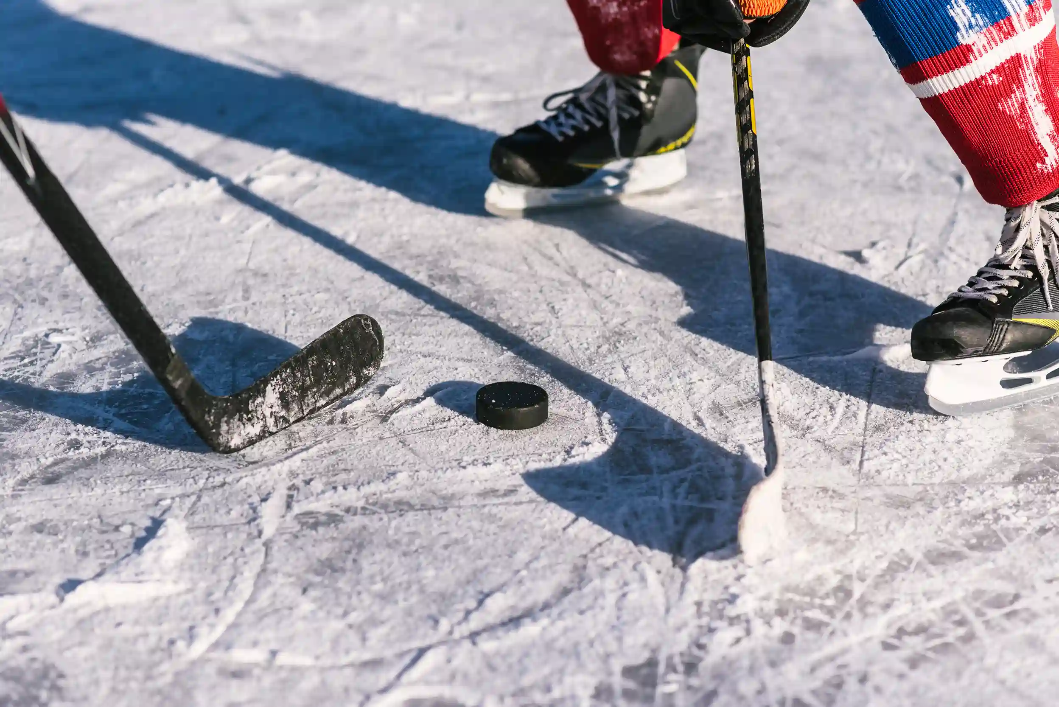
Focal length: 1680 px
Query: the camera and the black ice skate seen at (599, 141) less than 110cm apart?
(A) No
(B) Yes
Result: (A)
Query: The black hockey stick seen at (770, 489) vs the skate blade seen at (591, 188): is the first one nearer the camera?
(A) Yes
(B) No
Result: (A)
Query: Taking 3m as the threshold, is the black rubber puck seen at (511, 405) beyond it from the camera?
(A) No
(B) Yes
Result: (A)
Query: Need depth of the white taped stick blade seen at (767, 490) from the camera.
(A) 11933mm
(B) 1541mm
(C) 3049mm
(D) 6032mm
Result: (B)
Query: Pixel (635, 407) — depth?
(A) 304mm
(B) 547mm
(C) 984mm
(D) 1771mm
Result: (D)
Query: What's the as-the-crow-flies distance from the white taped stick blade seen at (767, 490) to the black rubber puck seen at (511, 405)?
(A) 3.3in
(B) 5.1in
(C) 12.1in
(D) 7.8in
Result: (C)
